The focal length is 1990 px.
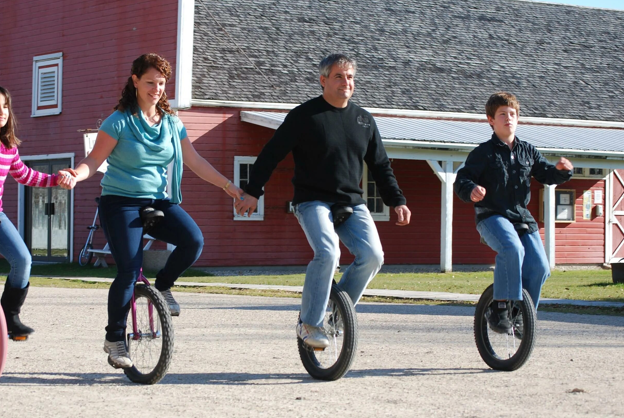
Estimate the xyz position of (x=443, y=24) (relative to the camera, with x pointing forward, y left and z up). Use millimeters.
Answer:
(54192, -3579, 5009)

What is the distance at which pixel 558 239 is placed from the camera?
162 feet

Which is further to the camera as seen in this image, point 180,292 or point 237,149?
point 237,149

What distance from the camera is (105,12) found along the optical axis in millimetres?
44874

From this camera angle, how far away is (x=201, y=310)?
2199 centimetres

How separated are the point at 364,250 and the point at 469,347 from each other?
338 centimetres

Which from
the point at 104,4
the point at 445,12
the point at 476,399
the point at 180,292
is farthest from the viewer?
the point at 445,12

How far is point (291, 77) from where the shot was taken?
149ft

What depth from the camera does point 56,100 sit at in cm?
4639

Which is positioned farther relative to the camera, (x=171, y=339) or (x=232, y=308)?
(x=232, y=308)

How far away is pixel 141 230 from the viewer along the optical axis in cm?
1175

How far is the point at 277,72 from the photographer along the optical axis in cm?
4544

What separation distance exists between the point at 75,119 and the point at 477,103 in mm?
9942

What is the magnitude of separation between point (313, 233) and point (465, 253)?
118 ft

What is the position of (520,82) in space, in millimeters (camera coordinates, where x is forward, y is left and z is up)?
(51048, -5322, 3229)

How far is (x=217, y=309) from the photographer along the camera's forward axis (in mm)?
22413

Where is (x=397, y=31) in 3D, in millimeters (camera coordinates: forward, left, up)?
(52086, -2225, 4626)

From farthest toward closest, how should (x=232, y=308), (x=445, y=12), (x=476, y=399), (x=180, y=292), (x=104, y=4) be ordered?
(x=445, y=12) > (x=104, y=4) > (x=180, y=292) > (x=232, y=308) > (x=476, y=399)

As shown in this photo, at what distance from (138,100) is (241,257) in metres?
31.3

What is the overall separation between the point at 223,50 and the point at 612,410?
35.8 meters

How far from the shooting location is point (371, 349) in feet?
49.9

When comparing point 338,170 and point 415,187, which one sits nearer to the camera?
point 338,170

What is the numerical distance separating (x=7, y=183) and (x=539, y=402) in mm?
39716
